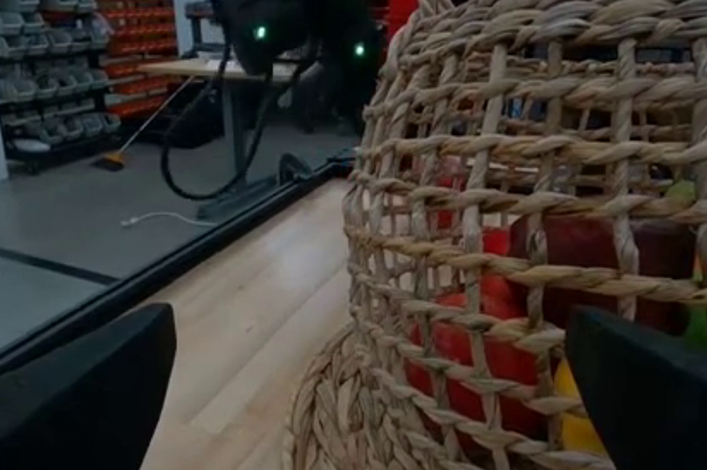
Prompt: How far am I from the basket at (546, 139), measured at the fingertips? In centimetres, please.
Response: 11.5 centimetres.

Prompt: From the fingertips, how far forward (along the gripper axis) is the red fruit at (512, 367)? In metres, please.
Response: 0.080 metres.

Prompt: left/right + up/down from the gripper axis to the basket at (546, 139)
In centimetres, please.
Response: Right by 6.3 centimetres, then up by 2.1 centimetres.

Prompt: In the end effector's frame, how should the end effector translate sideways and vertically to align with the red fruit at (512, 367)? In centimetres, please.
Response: Right by 5.6 centimetres, then down by 6.1 centimetres.

